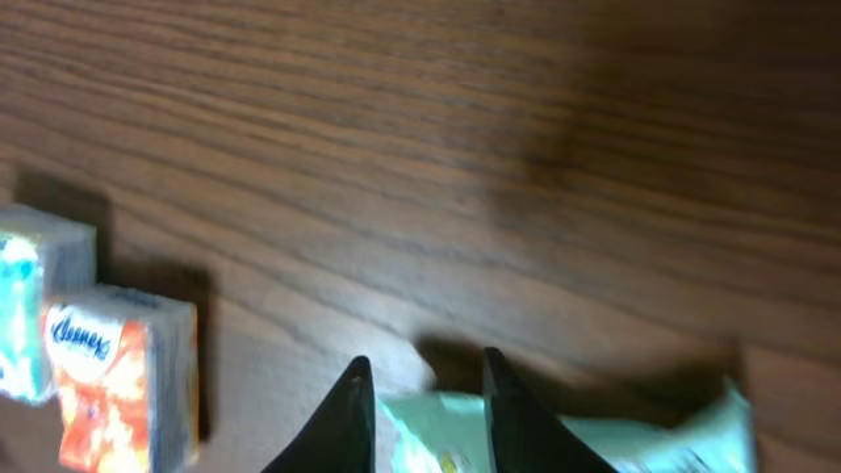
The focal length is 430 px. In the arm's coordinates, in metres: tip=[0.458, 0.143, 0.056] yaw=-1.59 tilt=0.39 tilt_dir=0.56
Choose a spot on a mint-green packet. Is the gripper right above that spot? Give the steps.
Mint-green packet: pixel (47, 267)
Going straight down, the gripper lands at: (454, 314)
Gap right in the picture: about -0.153 m
Gap up in the picture: about 0.014 m
Picture right, in the arm's axes = (cos(yaw), sin(yaw)) = (cos(-1.59), sin(-1.59)) = (-0.019, -1.000)
Picture up, in the arm's axes = (-sin(yaw), cos(yaw)) = (1.000, -0.019)
Move = gap right * picture right + gap up * picture up = -0.153 * (-0.019, -1.000) + 0.014 * (1.000, -0.019) = (0.017, 0.153) m
Target = tip + move = (0.458, 0.143) + (0.017, 0.153) = (0.475, 0.296) m
Distance to move = sqrt(0.017^2 + 0.153^2) = 0.154 m
Lined up (within 0.02 m)? 0.154 >= 0.02, so no
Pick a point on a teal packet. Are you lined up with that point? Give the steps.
Teal packet: pixel (439, 418)
Going straight down, the gripper lands at: (454, 314)
Gap right in the picture: about -0.001 m
Gap up in the picture: about -0.030 m
Picture right, in the arm's axes = (cos(yaw), sin(yaw)) = (cos(-1.59), sin(-1.59)) = (-0.019, -1.000)
Picture up, in the arm's axes = (-sin(yaw), cos(yaw)) = (1.000, -0.019)
Move = gap right * picture right + gap up * picture up = -0.001 * (-0.019, -1.000) + (-0.030) * (1.000, -0.019) = (-0.030, 0.002) m
Target = tip + move = (0.458, 0.143) + (-0.030, 0.002) = (0.428, 0.145) m
Distance to move = sqrt((-0.030)^2 + 0.002^2) = 0.030 m
Lined up (within 0.02 m)? 0.030 >= 0.02, so no
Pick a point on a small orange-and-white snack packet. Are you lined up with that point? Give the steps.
Small orange-and-white snack packet: pixel (121, 340)
Going straight down, the gripper lands at: (454, 314)
Gap right in the picture: about -0.115 m
Gap up in the picture: about -0.010 m
Picture right, in the arm's axes = (cos(yaw), sin(yaw)) = (cos(-1.59), sin(-1.59)) = (-0.019, -1.000)
Picture up, in the arm's axes = (-sin(yaw), cos(yaw)) = (1.000, -0.019)
Move = gap right * picture right + gap up * picture up = -0.115 * (-0.019, -1.000) + (-0.010) * (1.000, -0.019) = (-0.008, 0.115) m
Target = tip + move = (0.458, 0.143) + (-0.008, 0.115) = (0.450, 0.258) m
Distance to move = sqrt((-0.008)^2 + 0.115^2) = 0.115 m
Lined up (within 0.02 m)? 0.115 >= 0.02, so no
